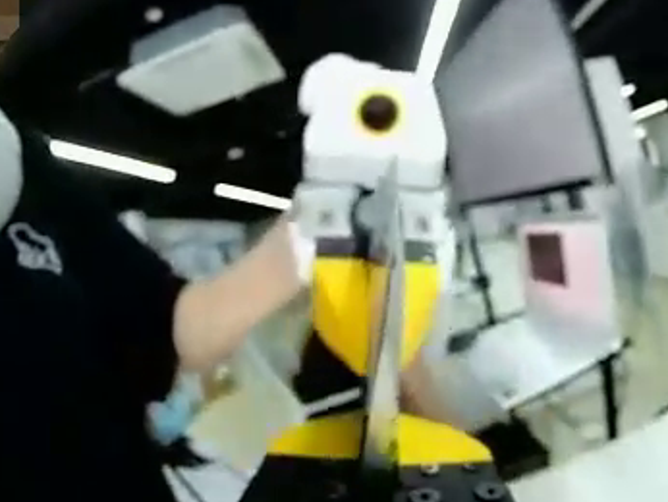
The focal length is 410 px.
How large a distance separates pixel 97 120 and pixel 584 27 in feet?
15.869

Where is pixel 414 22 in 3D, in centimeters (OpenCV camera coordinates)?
(61.4, -186.5, 292.9)

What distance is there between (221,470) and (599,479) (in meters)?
0.741

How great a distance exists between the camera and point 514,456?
1472mm

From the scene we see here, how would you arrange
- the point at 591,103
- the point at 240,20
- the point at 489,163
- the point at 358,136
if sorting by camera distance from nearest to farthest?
the point at 358,136
the point at 591,103
the point at 489,163
the point at 240,20

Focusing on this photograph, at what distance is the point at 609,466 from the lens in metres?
0.462

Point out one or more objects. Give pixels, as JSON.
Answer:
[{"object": "packet", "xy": [385, 304]}]

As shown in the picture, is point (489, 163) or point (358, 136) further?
point (489, 163)

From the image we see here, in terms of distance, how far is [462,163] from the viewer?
0.979m

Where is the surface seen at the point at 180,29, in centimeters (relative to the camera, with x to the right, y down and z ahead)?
(-98.7, -133.0, 214.1)

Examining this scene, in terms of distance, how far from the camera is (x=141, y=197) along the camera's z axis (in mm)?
5311

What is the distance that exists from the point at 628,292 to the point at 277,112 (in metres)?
3.970

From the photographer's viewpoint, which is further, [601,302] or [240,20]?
[240,20]

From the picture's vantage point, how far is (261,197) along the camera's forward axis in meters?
5.767

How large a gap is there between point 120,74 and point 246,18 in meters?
0.864

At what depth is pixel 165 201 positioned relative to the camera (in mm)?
5642

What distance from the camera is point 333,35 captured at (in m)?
2.950

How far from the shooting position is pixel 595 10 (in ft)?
8.904
